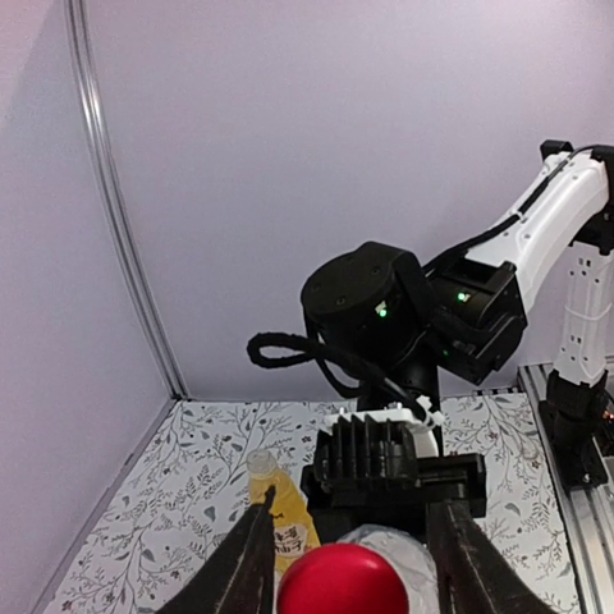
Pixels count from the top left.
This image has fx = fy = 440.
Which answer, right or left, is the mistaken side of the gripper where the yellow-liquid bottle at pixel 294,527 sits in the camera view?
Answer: right
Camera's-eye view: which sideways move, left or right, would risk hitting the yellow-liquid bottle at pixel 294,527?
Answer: left
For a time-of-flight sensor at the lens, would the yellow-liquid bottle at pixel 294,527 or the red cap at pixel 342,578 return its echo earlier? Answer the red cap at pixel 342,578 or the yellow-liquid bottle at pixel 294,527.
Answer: the red cap
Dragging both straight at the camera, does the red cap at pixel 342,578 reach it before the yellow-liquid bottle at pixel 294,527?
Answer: yes
